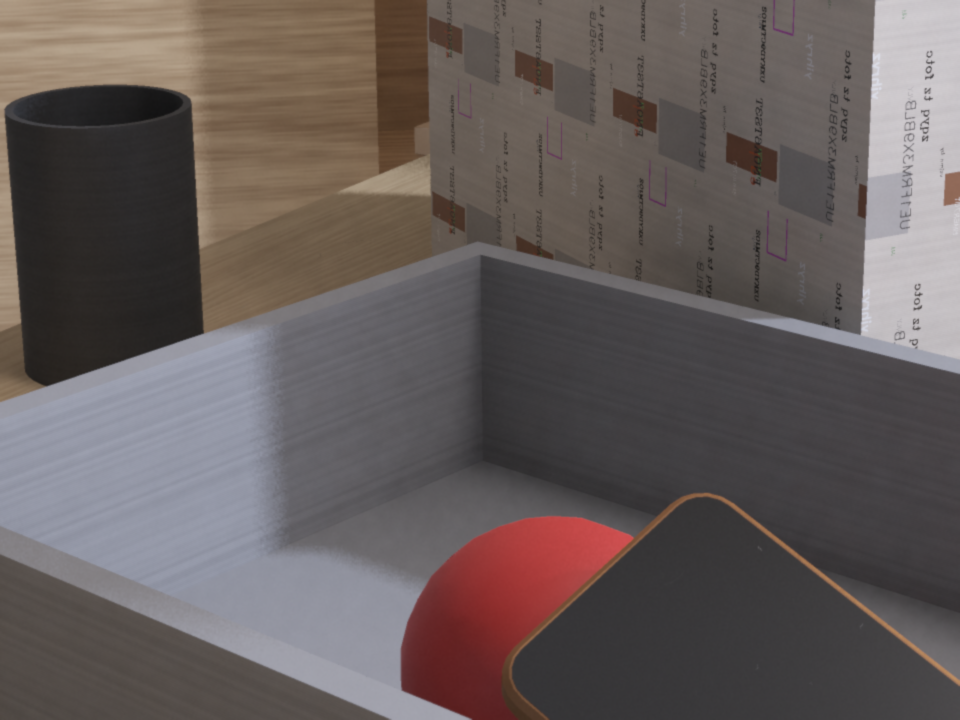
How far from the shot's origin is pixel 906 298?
729mm

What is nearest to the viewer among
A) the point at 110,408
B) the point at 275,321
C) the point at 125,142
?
the point at 110,408

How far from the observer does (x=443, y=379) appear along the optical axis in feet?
2.582

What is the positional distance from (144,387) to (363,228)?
0.402 metres

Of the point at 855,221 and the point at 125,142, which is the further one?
the point at 125,142

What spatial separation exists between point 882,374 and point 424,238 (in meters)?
0.403

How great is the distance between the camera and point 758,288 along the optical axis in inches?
30.36

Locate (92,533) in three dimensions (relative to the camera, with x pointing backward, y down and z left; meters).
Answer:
(-0.685, 0.049, 0.109)

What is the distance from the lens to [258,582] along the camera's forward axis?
2.370 feet

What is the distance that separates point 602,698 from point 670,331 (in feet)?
0.788

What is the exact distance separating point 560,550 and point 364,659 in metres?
0.129

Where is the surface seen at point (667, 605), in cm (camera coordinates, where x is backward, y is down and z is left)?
(-53.2, 5.4, -4.1)

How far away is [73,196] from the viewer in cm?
86.2

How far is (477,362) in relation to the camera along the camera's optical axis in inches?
31.42

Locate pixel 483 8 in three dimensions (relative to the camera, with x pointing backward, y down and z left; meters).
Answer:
(-0.908, -0.132, -0.001)

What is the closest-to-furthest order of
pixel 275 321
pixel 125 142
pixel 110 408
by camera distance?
pixel 110 408, pixel 275 321, pixel 125 142

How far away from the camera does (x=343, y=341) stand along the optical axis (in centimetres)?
74.7

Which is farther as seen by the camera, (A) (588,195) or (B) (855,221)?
(A) (588,195)

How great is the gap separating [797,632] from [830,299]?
225mm

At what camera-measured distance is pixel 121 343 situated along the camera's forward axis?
0.881 metres

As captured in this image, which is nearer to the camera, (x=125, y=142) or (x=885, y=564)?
(x=885, y=564)

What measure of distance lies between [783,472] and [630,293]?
0.241 feet

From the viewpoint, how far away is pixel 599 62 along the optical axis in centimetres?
83.8
